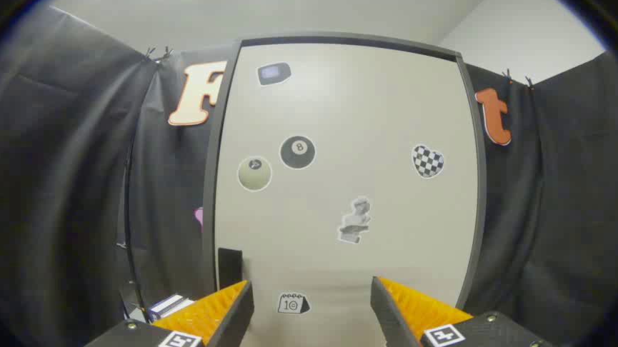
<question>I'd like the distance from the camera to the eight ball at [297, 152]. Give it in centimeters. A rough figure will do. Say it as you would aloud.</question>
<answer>Twenty-eight centimetres.</answer>
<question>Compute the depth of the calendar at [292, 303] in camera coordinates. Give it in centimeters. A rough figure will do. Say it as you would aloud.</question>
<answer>Twenty-five centimetres.</answer>
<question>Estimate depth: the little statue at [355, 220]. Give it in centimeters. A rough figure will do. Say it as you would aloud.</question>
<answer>Twenty-six centimetres.</answer>
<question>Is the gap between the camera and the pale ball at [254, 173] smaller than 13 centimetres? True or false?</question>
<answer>False.</answer>
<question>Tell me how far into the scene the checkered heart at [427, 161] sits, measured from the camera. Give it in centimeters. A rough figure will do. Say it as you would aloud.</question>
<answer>Twenty-seven centimetres.</answer>
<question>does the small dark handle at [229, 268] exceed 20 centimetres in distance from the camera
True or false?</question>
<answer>True.</answer>
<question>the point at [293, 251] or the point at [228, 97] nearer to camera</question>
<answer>The point at [293, 251].</answer>
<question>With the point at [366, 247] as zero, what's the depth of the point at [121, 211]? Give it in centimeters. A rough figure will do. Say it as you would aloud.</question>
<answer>Forty-one centimetres.</answer>
